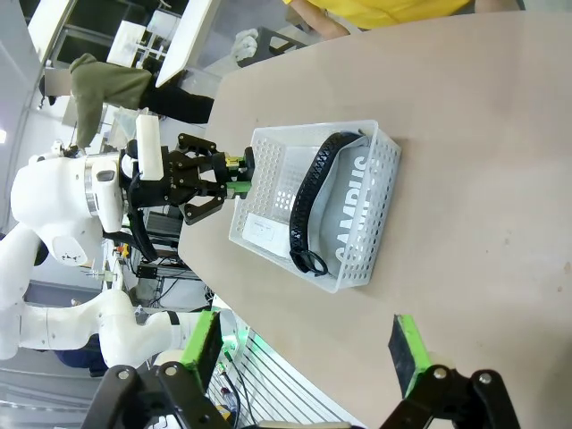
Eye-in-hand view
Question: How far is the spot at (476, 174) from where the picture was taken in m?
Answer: About 0.323 m.

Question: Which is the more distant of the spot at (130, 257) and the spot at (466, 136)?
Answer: The spot at (130, 257).

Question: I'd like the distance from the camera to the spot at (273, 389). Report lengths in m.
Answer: About 0.749 m.

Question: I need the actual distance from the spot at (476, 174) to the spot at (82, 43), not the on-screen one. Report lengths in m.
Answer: About 6.793 m.

